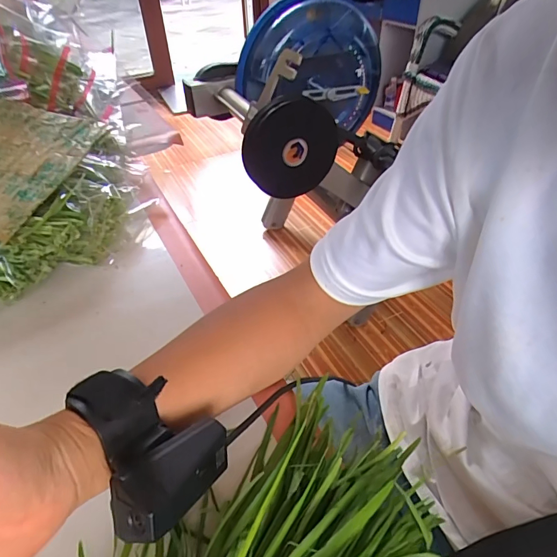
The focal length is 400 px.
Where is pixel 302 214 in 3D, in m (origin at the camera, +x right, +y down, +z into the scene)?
(0.109, -0.290, 1.839)

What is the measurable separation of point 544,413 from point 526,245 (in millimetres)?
102

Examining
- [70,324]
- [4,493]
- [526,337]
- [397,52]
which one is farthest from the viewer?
[397,52]

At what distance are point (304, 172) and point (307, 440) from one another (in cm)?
83.7

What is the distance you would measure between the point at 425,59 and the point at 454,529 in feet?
7.285

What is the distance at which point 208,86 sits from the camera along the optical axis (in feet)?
3.925

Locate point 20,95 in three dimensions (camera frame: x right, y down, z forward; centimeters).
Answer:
(-33.3, -23.5, 52.0)

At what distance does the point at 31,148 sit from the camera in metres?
0.459

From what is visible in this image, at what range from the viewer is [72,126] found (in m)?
0.488

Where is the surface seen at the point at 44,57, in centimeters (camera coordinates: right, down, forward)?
(-31.2, -29.5, 53.9)

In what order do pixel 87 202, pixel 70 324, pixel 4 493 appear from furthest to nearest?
pixel 87 202, pixel 70 324, pixel 4 493

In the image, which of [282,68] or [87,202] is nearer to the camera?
[87,202]

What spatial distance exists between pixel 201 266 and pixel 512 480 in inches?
13.36

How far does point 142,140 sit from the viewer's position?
0.684m

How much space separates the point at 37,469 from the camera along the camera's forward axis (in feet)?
0.580

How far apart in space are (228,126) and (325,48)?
1.184 metres

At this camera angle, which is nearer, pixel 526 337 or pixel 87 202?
pixel 526 337

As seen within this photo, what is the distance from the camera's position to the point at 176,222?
515 mm

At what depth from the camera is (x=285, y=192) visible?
3.369 ft

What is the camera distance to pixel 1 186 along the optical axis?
42.1 centimetres

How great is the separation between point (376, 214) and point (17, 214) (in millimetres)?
351

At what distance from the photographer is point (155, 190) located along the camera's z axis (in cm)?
55.9

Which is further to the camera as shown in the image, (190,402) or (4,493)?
(190,402)
